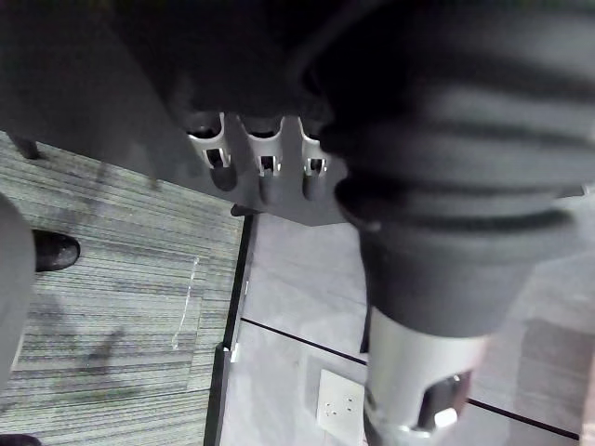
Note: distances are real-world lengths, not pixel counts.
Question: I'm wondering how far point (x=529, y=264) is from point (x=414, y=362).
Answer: 4.6 centimetres

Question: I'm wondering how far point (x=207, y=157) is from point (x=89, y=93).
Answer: 5.6 centimetres

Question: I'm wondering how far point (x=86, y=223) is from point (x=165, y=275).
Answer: 21.1 centimetres

